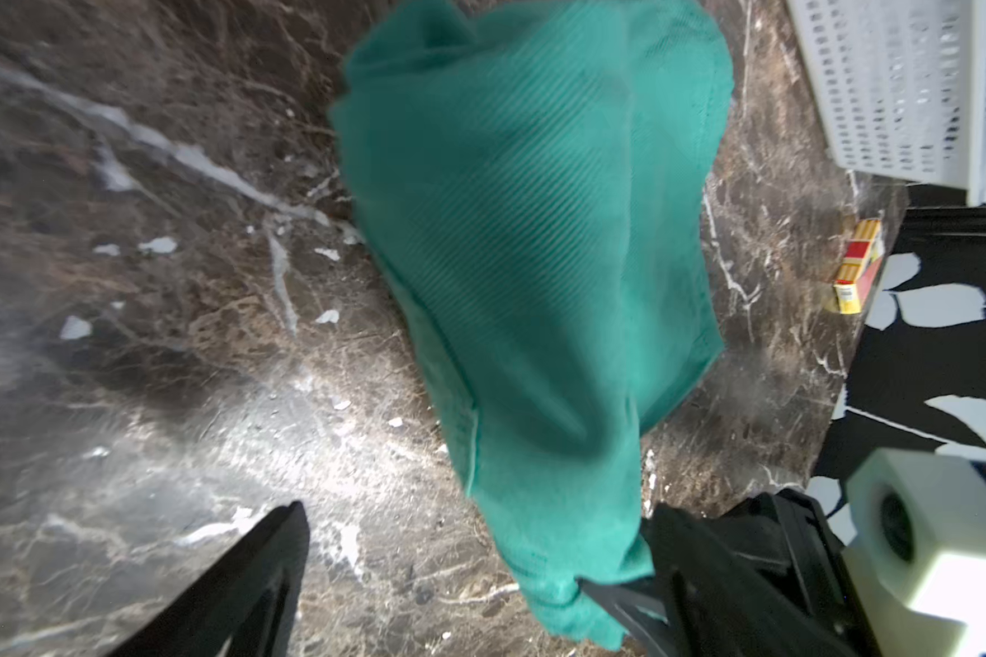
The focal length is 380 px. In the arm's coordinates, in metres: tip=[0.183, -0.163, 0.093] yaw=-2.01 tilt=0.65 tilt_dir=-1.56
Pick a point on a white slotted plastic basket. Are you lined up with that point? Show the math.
White slotted plastic basket: at (918, 57)
Where the gripper would land if lowered straight down: (378, 405)
Offset right in the picture ≈ 0.344 m
Offset up in the picture ≈ 0.174 m
Picture right, in the arm's axes = (cos(yaw), sin(yaw)) = (cos(-2.01), sin(-2.01)) = (-0.425, -0.905)
Picture up, in the arm's axes = (-sin(yaw), cos(yaw)) = (0.905, -0.425)
Move = offset right × picture right + offset up × picture up = 0.344 × (-0.425, -0.905) + 0.174 × (0.905, -0.425) = (0.011, -0.385) m
New position = tip + move = (0.183, -0.163) + (0.011, -0.385) = (0.194, -0.548) m
Length of the move = √(0.011² + (-0.385)²) = 0.385 m
Lined up (within 0.02 m)? 0.385 ≥ 0.02, so no
